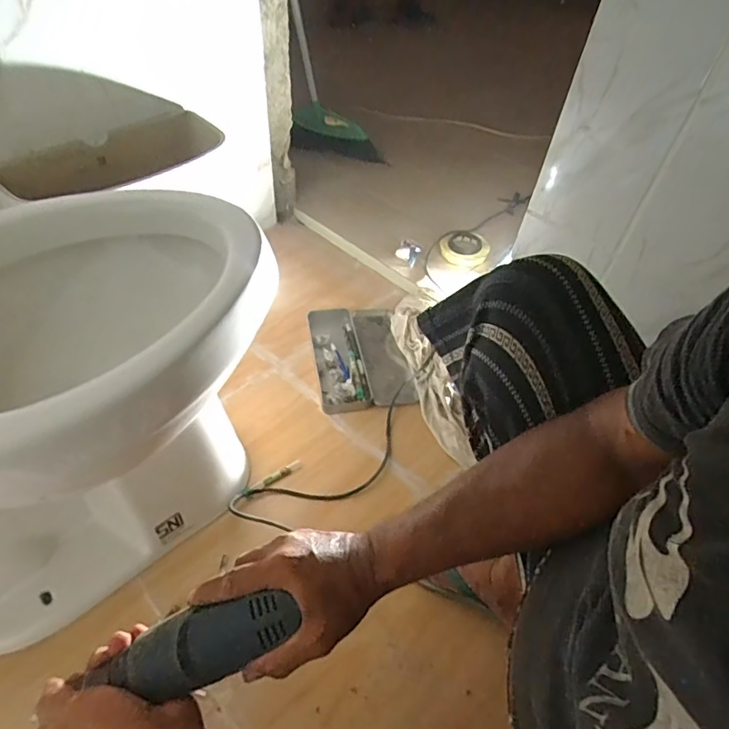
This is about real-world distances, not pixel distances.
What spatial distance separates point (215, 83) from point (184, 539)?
2.987 feet

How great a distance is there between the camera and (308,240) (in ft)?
4.208

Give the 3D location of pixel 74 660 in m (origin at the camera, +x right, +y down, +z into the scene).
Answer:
(-0.379, 0.387, 0.641)

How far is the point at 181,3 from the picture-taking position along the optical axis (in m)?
0.912

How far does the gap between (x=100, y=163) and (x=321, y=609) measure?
2.953 ft

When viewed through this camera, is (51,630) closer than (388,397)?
Yes

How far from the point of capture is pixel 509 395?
1.547 feet

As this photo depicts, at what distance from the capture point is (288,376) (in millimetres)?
968

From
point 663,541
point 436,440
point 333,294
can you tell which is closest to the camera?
point 663,541

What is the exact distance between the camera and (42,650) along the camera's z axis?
639mm

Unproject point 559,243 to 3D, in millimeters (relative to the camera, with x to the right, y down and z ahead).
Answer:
(279, -174, 704)

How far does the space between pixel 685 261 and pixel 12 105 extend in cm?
102.2

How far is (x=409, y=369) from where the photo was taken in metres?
0.990

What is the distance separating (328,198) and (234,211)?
796mm

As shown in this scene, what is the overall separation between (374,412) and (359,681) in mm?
421

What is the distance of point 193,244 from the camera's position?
0.584 m

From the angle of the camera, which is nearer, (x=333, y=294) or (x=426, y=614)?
(x=426, y=614)

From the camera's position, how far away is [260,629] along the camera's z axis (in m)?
0.386

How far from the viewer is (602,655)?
0.939 ft

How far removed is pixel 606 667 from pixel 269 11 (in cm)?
121.4

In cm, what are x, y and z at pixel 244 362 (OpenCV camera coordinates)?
(-24.3, -0.4, 99.1)

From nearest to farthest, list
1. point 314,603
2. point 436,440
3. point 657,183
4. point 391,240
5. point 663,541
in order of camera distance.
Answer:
point 663,541, point 314,603, point 657,183, point 436,440, point 391,240

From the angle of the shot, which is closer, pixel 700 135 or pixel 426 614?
pixel 700 135
